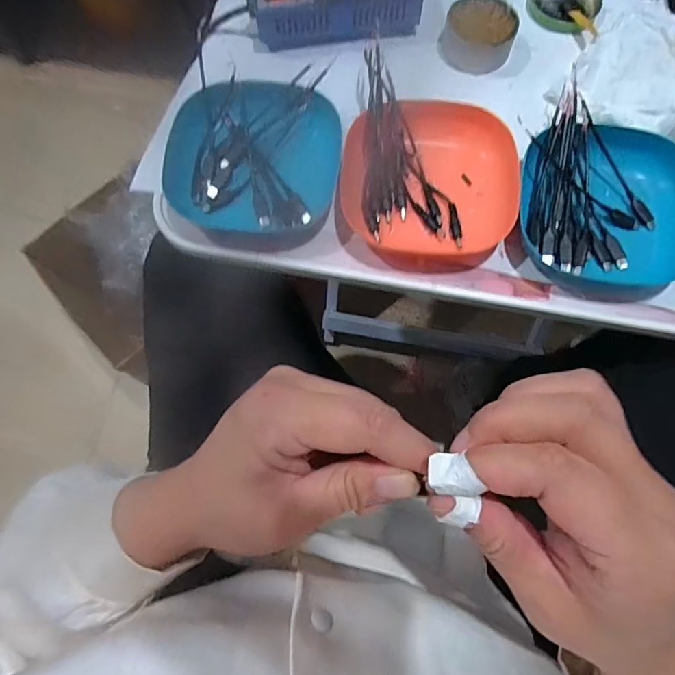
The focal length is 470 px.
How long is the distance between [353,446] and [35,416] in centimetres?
157.4

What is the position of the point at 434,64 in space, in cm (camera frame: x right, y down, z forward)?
(9.1, -25.5, 43.9)

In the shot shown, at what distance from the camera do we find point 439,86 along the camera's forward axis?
432 mm

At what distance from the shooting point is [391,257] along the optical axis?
0.377 meters

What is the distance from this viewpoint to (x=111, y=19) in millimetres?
1230

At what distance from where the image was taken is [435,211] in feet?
1.260

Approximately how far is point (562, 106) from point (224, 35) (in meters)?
0.314

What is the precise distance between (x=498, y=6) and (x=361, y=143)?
19.0cm

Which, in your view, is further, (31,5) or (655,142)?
(31,5)

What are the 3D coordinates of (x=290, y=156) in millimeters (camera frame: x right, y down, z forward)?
(-39, -153, 401)

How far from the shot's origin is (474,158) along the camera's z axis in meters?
0.392

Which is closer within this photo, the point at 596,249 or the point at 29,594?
the point at 29,594

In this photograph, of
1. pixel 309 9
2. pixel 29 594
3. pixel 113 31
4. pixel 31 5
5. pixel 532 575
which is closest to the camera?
pixel 532 575

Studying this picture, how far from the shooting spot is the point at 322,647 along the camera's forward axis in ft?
0.659

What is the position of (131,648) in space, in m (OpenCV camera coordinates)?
(-0.085, 0.128, 0.191)

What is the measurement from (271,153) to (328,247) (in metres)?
0.099

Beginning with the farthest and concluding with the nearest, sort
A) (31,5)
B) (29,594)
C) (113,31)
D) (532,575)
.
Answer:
1. (113,31)
2. (31,5)
3. (29,594)
4. (532,575)

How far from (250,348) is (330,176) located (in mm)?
329

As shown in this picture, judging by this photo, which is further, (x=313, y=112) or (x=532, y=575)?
(x=313, y=112)

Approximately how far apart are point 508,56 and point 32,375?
1620 millimetres

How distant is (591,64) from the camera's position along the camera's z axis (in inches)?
16.68

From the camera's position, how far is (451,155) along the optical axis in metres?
0.395

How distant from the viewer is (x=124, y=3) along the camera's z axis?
4.058 ft
